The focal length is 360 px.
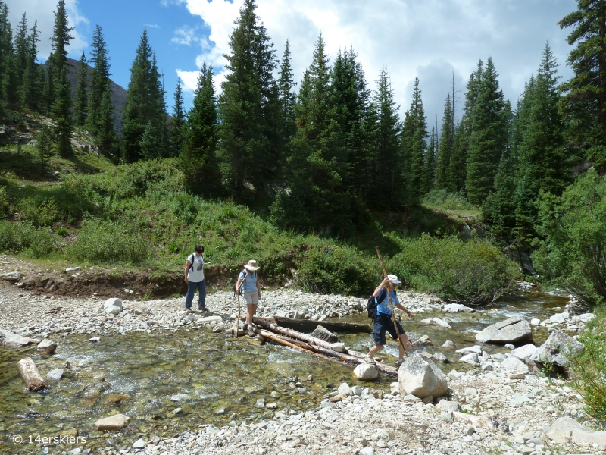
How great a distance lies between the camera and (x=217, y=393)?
7219 millimetres

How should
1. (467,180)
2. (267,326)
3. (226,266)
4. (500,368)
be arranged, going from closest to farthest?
(500,368) < (267,326) < (226,266) < (467,180)

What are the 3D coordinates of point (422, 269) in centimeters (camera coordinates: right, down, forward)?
(727, 256, 2164)

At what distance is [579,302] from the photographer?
16141 mm

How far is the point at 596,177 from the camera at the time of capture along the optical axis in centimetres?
1727

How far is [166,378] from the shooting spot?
7.80 meters

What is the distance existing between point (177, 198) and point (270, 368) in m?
18.8

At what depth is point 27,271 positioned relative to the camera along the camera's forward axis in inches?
569

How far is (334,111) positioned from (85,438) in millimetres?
24517

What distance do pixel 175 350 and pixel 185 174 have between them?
19695mm

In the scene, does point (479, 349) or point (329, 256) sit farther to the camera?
point (329, 256)

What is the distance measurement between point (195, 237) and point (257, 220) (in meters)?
4.55

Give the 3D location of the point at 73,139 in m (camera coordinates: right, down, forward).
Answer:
(-25.09, -9.63, 38.75)

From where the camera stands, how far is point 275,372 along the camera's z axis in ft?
27.2

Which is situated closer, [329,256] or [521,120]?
[329,256]

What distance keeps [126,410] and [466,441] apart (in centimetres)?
566

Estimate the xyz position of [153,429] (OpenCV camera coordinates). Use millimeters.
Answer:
(-2459, 3318, 5836)

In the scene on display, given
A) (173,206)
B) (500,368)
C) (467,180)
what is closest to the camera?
(500,368)

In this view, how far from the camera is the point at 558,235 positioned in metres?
16.9

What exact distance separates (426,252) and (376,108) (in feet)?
54.4

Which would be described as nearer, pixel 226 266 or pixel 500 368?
pixel 500 368

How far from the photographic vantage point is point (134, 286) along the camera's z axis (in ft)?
50.8

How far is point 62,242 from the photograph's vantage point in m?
18.7
